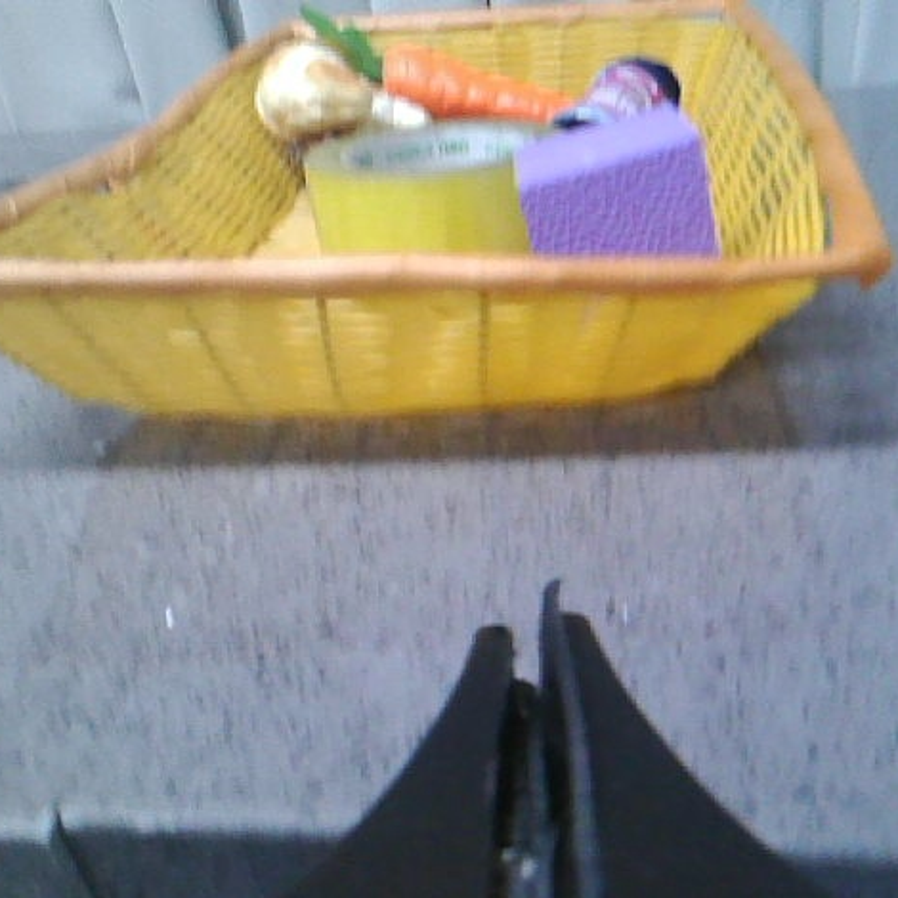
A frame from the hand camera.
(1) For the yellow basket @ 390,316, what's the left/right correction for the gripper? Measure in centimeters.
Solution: left 4.1 centimeters
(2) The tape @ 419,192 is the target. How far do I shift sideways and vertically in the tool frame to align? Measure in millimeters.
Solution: left 41 millimeters, then up 34 millimeters
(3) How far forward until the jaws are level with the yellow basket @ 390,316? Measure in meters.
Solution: approx. 0.170 meters
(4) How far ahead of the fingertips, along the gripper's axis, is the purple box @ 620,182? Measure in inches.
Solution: approx. 8.1 inches
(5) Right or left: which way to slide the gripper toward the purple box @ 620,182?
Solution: right
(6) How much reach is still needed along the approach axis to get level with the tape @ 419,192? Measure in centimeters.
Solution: approx. 25.8 centimeters
